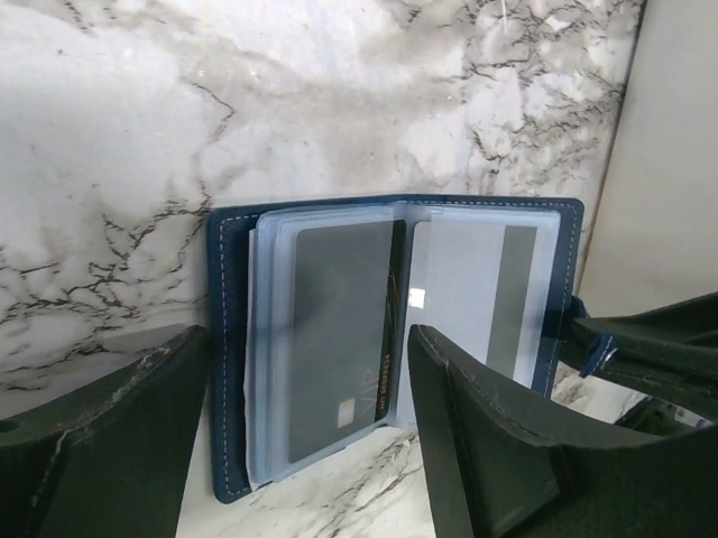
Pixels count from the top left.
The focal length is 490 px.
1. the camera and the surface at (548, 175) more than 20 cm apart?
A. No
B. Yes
B. Yes
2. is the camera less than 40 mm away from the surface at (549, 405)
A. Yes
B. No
B. No
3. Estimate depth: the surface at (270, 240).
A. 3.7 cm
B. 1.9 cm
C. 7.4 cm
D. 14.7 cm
D. 14.7 cm
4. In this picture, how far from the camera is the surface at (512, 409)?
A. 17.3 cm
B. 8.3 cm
B. 8.3 cm
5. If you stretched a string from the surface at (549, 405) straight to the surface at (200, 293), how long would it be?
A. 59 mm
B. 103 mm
B. 103 mm
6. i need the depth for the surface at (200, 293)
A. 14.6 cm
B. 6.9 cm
A. 14.6 cm
